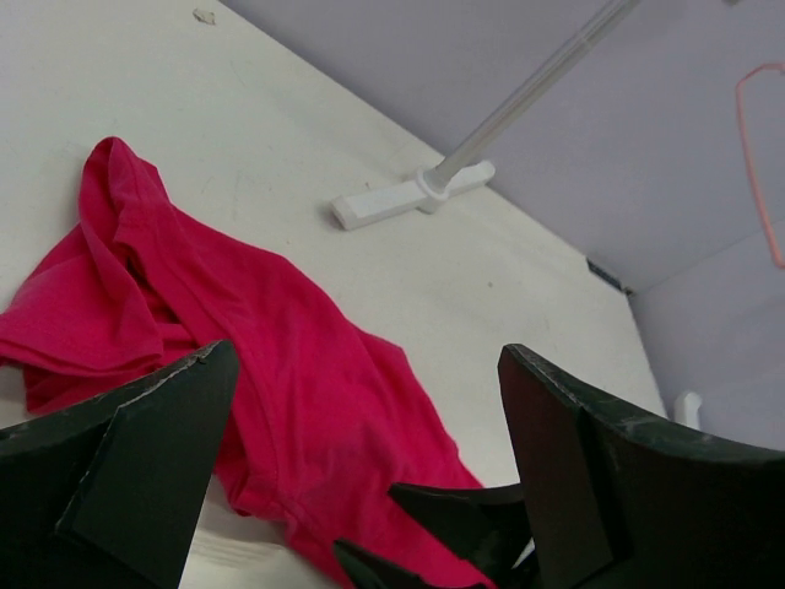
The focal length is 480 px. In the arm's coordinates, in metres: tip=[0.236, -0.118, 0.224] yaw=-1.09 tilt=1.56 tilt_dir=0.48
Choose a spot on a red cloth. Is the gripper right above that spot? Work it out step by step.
Red cloth: at (334, 422)
Where the gripper would land: (161, 507)
Error right in the image ≈ 0.087 m
Error up in the image ≈ 0.063 m
Image right, in the arm's axes = (cos(yaw), sin(yaw)) = (cos(-1.09), sin(-1.09)) = (0.462, -0.887)
Image up, in the arm's axes = (-sin(yaw), cos(yaw)) = (0.887, 0.462)
Move = error right * image right + error up * image up = 0.087 * (0.462, -0.887) + 0.063 * (0.887, 0.462) = (0.096, -0.048) m
New position = tip + move = (0.236, -0.118) + (0.096, -0.048) = (0.332, -0.166) m
Distance to move = sqrt(0.096^2 + (-0.048)^2) = 0.107 m
Lined up (within 0.02 m)? 0.107 >= 0.02, so no
